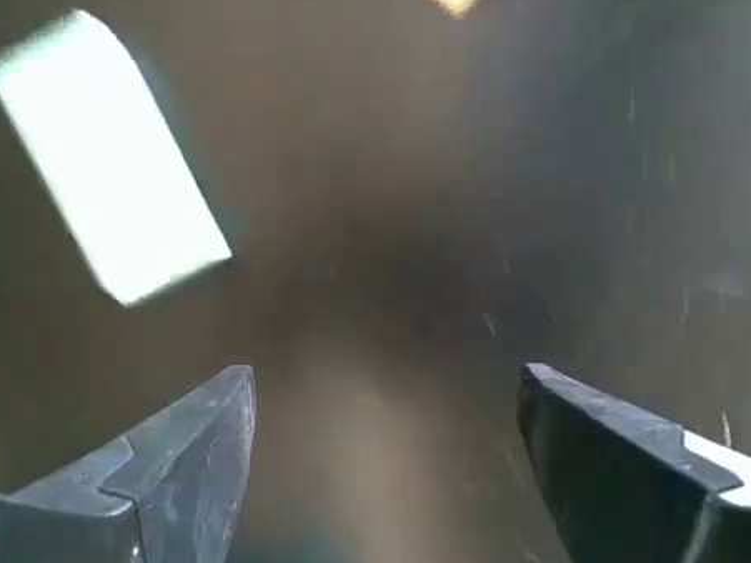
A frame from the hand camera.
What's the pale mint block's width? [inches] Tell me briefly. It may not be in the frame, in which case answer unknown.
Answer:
Around 1.5 in, I'd say.
